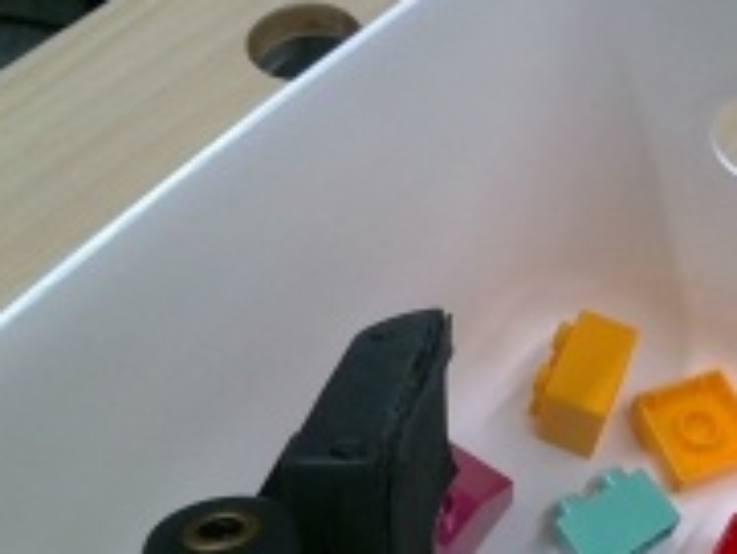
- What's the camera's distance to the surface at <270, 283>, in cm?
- Close to 18.5 cm.
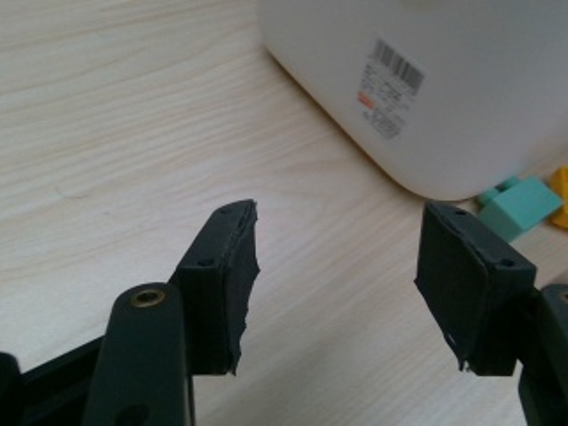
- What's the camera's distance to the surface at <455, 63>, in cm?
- Close to 12.1 cm.
